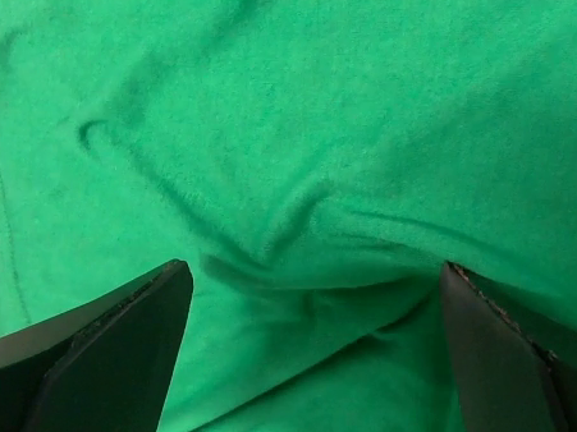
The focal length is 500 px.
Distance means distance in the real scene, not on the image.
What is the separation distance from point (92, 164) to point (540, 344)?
0.171m

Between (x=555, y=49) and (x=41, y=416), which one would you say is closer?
(x=41, y=416)

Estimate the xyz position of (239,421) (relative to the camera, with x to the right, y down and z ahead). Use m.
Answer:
(-0.017, 0.074, 0.182)

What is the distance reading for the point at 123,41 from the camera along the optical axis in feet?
0.610

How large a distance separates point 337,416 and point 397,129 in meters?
0.095

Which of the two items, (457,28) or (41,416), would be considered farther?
(457,28)

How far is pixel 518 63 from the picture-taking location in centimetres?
11.9

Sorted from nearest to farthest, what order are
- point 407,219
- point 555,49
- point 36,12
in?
point 555,49 → point 407,219 → point 36,12

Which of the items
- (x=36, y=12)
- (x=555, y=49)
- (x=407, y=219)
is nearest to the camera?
(x=555, y=49)

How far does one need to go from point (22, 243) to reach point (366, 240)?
0.168 meters

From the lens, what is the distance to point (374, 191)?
0.466ft

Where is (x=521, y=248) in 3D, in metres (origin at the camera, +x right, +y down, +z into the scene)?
(0.061, 0.009, 0.125)

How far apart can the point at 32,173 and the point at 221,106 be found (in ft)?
0.336

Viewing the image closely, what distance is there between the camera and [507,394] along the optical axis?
3.57 inches

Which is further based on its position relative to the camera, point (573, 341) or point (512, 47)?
point (512, 47)

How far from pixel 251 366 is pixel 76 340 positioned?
94 mm

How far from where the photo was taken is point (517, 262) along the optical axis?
0.415ft

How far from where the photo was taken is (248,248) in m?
0.169

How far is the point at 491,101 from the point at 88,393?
4.38 inches

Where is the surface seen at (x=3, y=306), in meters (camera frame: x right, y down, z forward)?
(-0.135, 0.043, 0.251)

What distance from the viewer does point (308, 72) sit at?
0.150 m

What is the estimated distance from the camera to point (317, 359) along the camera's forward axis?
16.3 cm

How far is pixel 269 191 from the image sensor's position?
0.534 feet
